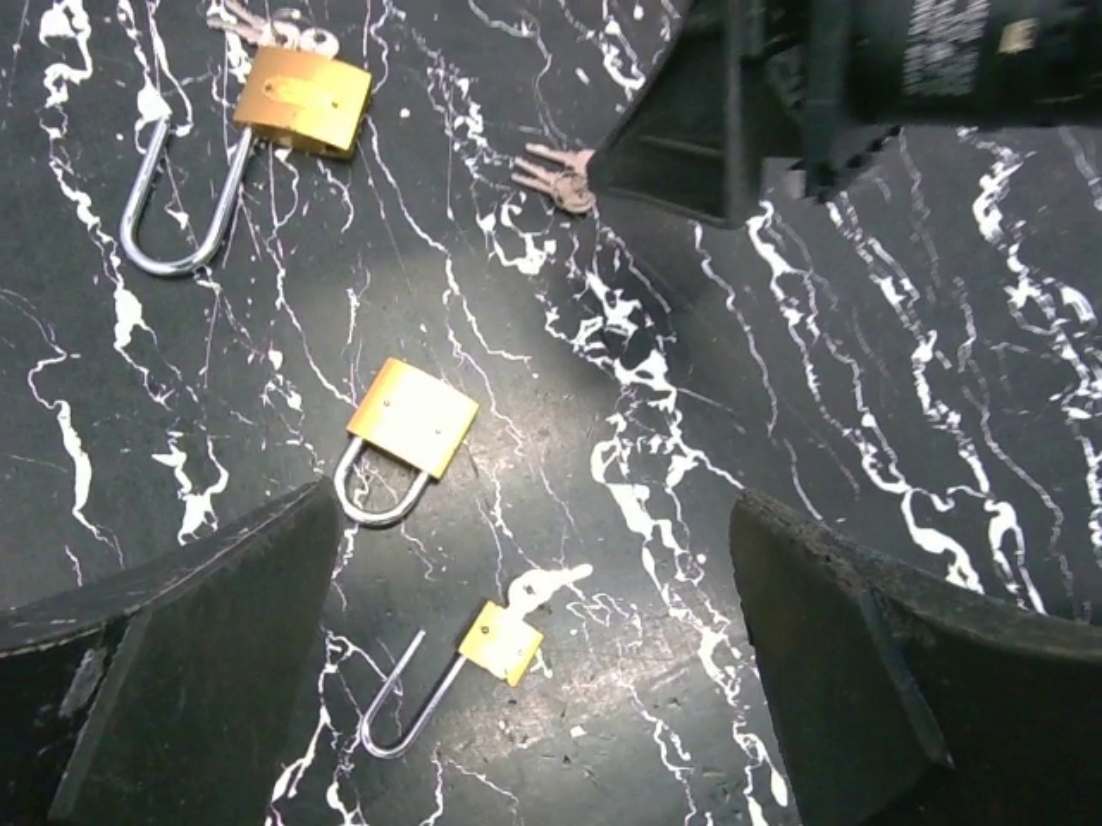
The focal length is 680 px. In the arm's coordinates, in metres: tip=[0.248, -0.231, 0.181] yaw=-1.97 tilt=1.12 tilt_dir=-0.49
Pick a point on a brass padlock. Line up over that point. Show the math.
Brass padlock: at (410, 417)
Spot straight below the gripper: (463, 545)
Gap right in the image ≈ -0.026 m
Gap up in the image ≈ 0.055 m
Image right, in the arm's axes = (cos(yaw), sin(yaw)) = (cos(-1.97), sin(-1.97)) = (-0.389, -0.921)
Image up, in the arm's axes = (-sin(yaw), cos(yaw)) = (0.921, -0.389)
Move = gap right × image right + gap up × image up = -0.026 × (-0.389, -0.921) + 0.055 × (0.921, -0.389) = (0.061, 0.003) m
New position = tip + move = (0.248, -0.231) + (0.061, 0.003) = (0.309, -0.228) m
Distance to move = √(0.061² + 0.003²) = 0.061 m
Lined up already (within 0.02 m)? 0.061 ≥ 0.02, so no
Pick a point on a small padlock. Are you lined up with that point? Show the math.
Small padlock: at (303, 98)
Spot straight below the gripper: (463, 545)
Gap right in the image ≈ -0.086 m
Gap up in the image ≈ 0.210 m
Image right, in the arm's axes = (cos(yaw), sin(yaw)) = (cos(-1.97), sin(-1.97)) = (-0.389, -0.921)
Image up, in the arm's axes = (-sin(yaw), cos(yaw)) = (0.921, -0.389)
Move = gap right × image right + gap up × image up = -0.086 × (-0.389, -0.921) + 0.210 × (0.921, -0.389) = (0.227, -0.002) m
New position = tip + move = (0.248, -0.231) + (0.227, -0.002) = (0.475, -0.233) m
Distance to move = √(0.227² + (-0.002)²) = 0.227 m
Lined up (within 0.02 m)? 0.227 ≥ 0.02, so no
